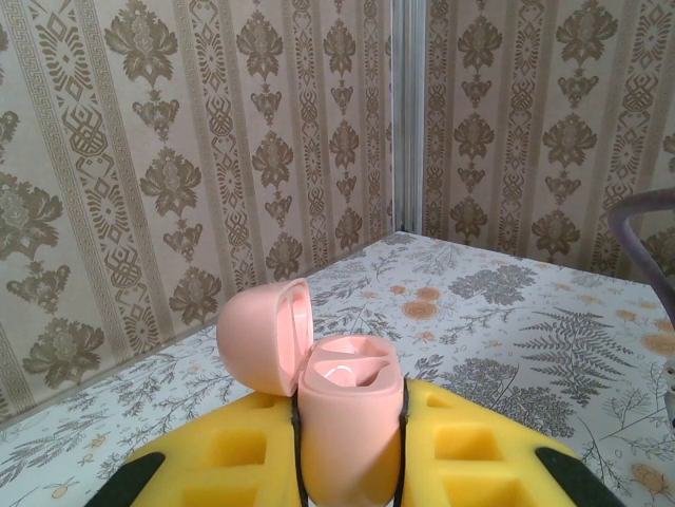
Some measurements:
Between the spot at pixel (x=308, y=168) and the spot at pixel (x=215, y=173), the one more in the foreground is the spot at pixel (x=215, y=173).
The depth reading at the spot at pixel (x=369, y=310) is 48cm.
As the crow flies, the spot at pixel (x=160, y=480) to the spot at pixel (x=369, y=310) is 43cm.
